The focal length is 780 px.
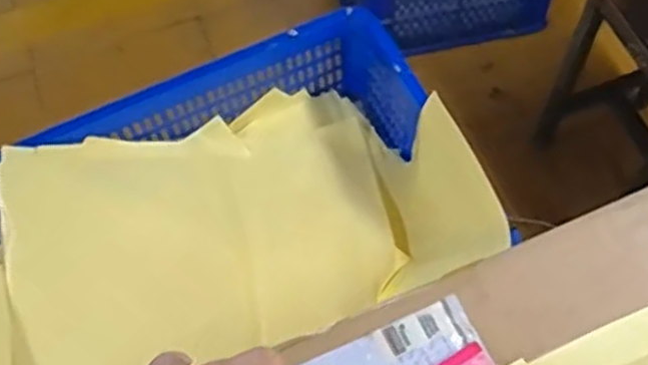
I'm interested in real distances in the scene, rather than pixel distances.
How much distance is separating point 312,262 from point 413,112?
0.24 meters

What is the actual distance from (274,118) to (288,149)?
5.3 centimetres

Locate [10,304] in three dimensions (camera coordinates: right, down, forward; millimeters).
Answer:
(-353, 139, 910)

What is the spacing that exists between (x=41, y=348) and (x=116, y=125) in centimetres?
27.9

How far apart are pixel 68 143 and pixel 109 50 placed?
810 millimetres

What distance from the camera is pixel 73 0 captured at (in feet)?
5.99

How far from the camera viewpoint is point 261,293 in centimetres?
96.0

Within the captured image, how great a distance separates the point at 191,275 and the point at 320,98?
326mm

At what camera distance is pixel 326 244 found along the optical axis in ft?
3.29

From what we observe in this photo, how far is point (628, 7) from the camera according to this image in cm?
124.8

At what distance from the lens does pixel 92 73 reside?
1745 millimetres

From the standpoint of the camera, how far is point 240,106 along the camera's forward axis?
105.8 centimetres

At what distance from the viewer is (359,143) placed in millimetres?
1100

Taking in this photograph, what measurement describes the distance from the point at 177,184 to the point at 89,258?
140mm

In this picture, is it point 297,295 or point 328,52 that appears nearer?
point 297,295

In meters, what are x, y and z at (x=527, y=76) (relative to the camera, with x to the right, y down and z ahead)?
(0.458, -0.237, 1.735)

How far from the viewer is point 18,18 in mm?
1803

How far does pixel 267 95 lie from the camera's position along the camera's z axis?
1110 millimetres

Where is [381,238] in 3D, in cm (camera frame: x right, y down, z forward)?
(7.5, 7.2, 100.7)
